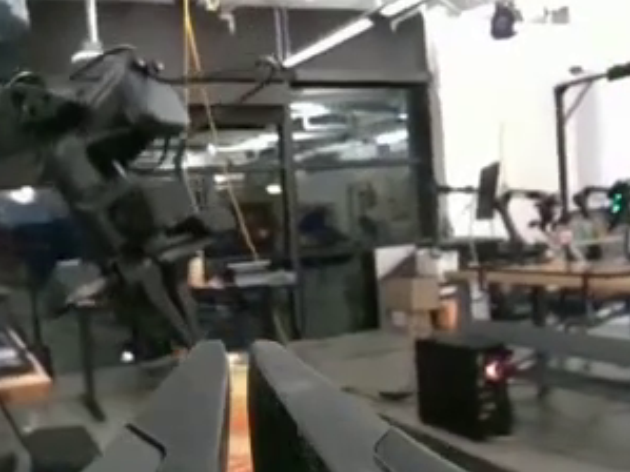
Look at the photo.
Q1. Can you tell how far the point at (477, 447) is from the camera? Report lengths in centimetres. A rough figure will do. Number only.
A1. 340

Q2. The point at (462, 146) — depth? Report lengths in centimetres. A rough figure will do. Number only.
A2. 571

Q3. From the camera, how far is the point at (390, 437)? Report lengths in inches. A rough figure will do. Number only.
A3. 3

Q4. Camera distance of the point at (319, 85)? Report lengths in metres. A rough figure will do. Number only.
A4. 5.53

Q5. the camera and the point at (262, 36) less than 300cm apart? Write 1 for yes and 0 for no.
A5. 0

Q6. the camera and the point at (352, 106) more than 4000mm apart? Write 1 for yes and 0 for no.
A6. 1

